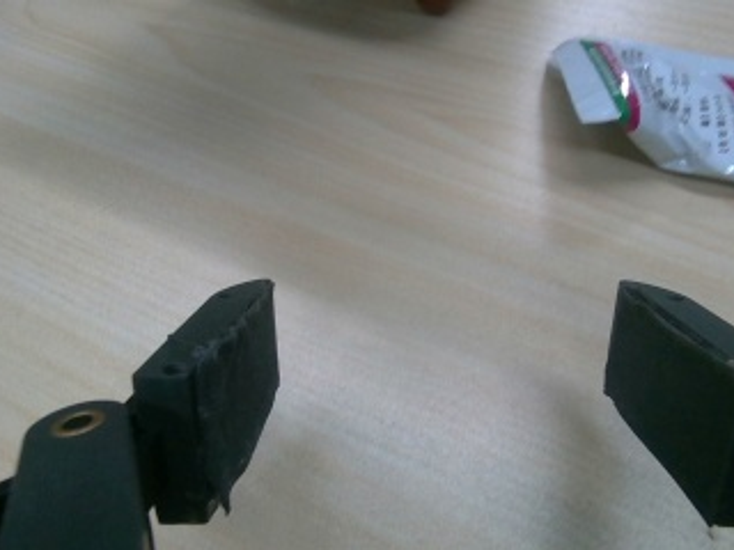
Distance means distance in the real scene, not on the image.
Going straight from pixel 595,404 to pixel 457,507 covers 4.0 centimetres.
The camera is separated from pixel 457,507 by 10.3 centimetres.
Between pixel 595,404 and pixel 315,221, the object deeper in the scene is pixel 315,221.
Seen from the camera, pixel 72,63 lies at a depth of 20.5 centimetres.
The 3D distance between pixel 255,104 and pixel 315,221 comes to 6.1 centimetres.
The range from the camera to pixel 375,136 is 16.7 centimetres.
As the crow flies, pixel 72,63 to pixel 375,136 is 13.2 centimetres.
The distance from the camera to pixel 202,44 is 20.5 centimetres.
